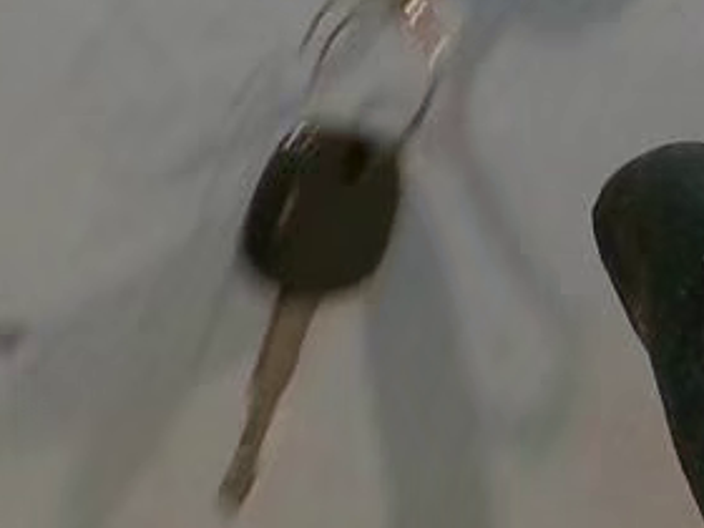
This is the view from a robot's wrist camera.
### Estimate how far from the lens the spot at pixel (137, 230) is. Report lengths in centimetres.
23.1 cm

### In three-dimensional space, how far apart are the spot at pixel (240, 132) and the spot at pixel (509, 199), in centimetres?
5.8 cm

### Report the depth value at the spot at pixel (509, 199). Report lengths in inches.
7.7 in

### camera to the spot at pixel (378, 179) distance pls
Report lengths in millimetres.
206 mm

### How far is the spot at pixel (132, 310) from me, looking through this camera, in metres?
0.235 m

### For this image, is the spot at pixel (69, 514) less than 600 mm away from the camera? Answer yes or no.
Yes

